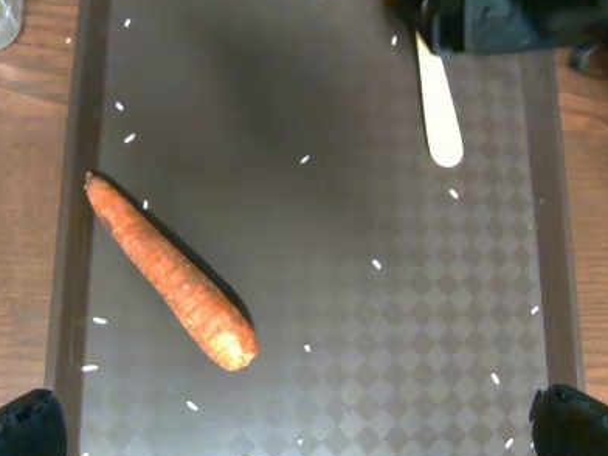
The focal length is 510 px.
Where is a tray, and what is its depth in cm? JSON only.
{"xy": [248, 51], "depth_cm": 30.9}
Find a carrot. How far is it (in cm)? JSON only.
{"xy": [214, 321], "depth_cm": 24.8}
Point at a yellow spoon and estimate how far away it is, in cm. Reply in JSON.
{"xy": [444, 141], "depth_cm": 31.9}
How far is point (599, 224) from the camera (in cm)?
34.0
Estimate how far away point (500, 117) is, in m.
0.336
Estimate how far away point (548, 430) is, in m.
0.087
